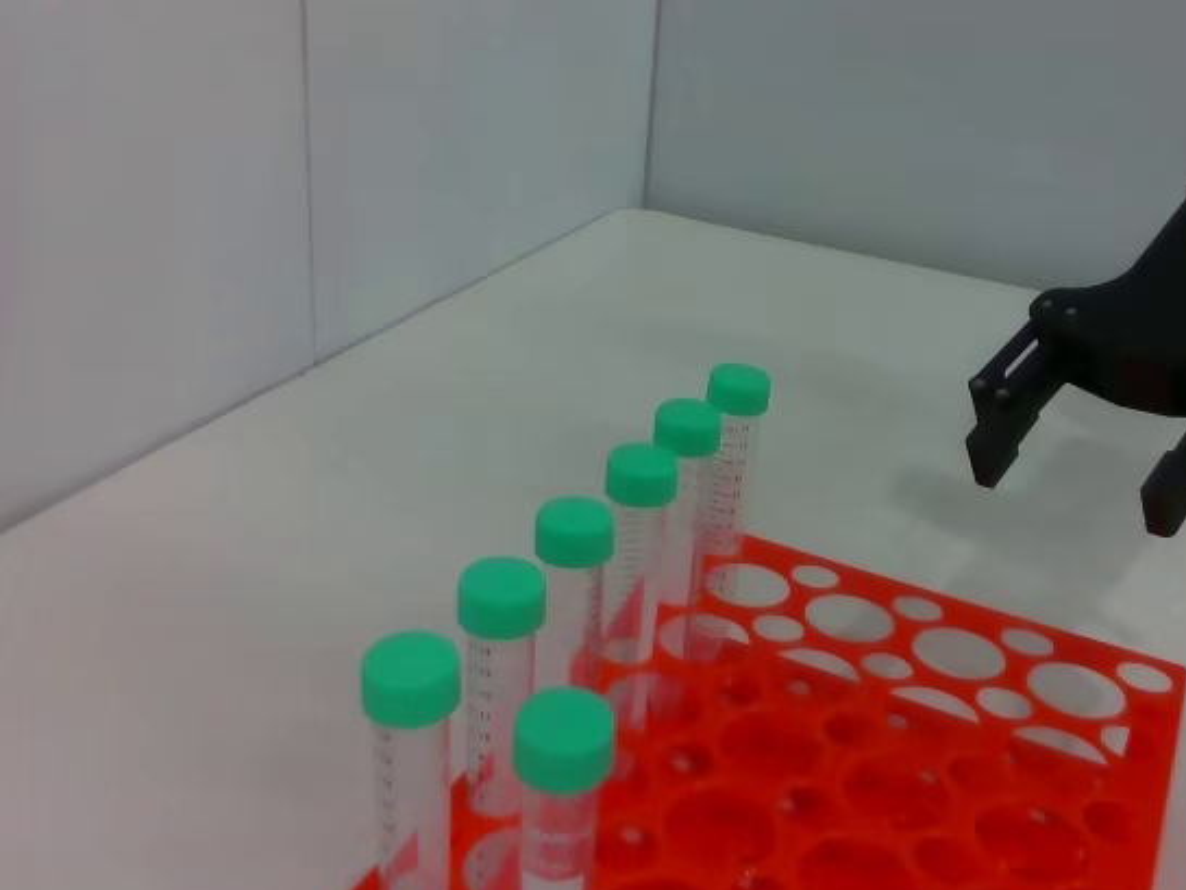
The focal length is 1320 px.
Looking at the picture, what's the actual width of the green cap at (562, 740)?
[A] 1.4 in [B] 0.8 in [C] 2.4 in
[B]
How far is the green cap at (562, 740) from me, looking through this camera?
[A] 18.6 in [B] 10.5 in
[B]
